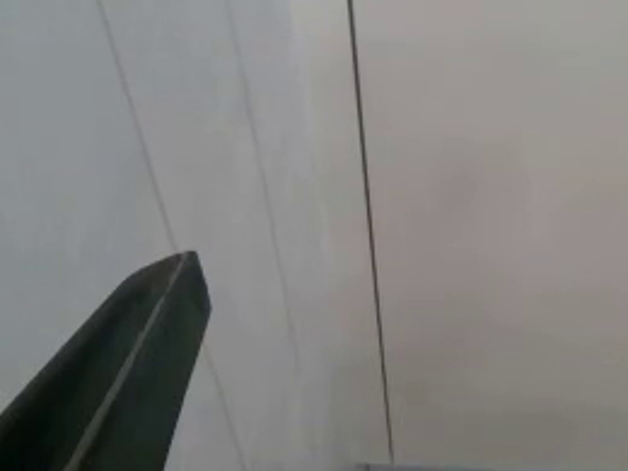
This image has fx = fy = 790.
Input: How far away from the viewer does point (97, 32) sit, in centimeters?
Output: Somewhere near 24 cm.
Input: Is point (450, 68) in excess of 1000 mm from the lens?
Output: No.
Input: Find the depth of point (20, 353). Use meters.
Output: Roughly 0.21 m from the viewpoint.
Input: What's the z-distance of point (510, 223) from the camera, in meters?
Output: That's 0.52 m.
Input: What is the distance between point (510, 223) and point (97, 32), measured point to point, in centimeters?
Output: ~35 cm
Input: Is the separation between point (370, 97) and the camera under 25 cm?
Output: No.
